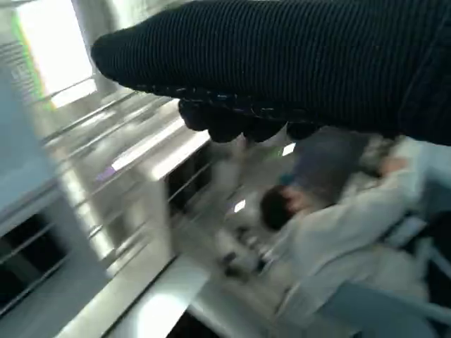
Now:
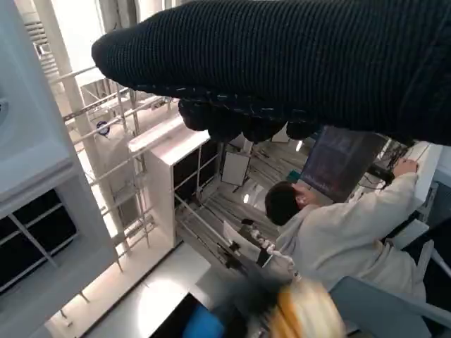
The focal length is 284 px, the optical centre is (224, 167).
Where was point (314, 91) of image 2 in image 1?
on the gripper
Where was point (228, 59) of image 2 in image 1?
on the gripper
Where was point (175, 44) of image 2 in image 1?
on the gripper
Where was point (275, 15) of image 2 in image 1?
on the gripper
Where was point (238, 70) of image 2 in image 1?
on the gripper
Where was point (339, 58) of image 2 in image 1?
on the gripper
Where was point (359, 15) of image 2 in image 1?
on the gripper
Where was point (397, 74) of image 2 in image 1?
on the gripper
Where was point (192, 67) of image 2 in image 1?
on the gripper
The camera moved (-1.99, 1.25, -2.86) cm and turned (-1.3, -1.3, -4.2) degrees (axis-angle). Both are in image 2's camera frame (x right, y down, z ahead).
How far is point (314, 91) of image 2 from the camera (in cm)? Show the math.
Same point in image 1: it moves with the camera, so can't triangulate
Estimated depth ≈ 6.1 cm
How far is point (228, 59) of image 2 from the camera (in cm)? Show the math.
Same point in image 1: it moves with the camera, so can't triangulate
Estimated depth ≈ 6.7 cm
